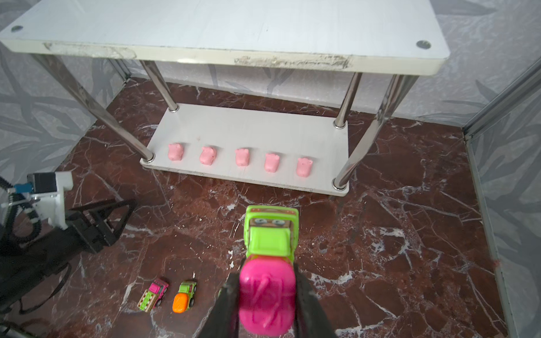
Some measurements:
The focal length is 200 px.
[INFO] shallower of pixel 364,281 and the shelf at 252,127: pixel 364,281
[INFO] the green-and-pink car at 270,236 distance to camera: 9.1 cm
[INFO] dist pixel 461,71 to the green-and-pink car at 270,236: 66.1 cm
